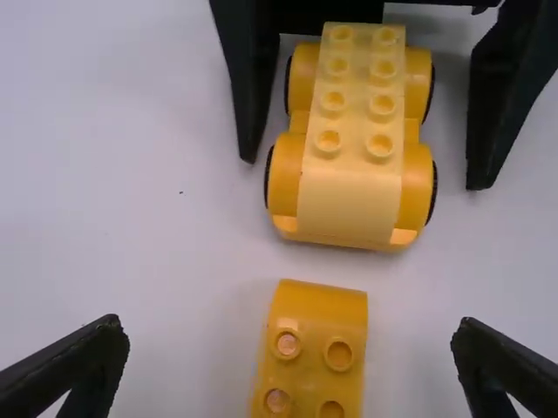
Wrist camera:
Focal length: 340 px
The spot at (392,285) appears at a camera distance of 13 cm.
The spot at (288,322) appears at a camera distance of 11 cm.
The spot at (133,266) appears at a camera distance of 14 cm.
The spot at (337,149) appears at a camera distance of 11 cm.
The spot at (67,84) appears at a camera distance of 19 cm.
